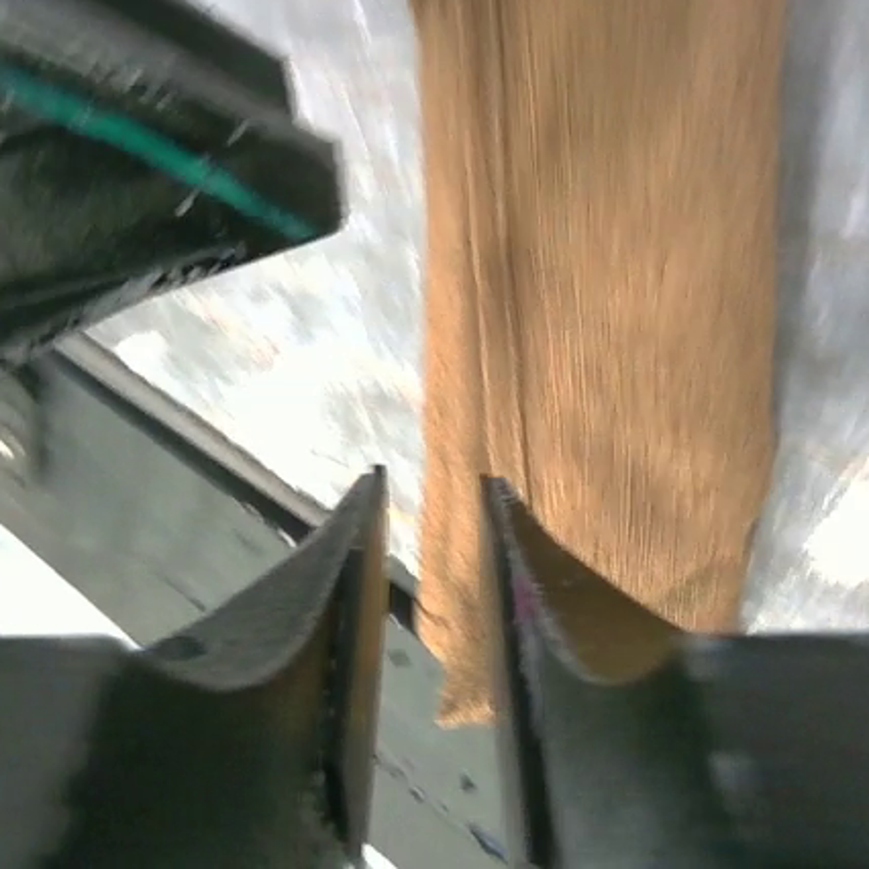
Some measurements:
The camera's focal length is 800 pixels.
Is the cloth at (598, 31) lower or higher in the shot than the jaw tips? Higher
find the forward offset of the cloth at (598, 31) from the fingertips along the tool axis ~8.2cm
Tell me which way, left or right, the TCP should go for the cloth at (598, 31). Right
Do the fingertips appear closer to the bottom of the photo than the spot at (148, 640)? No
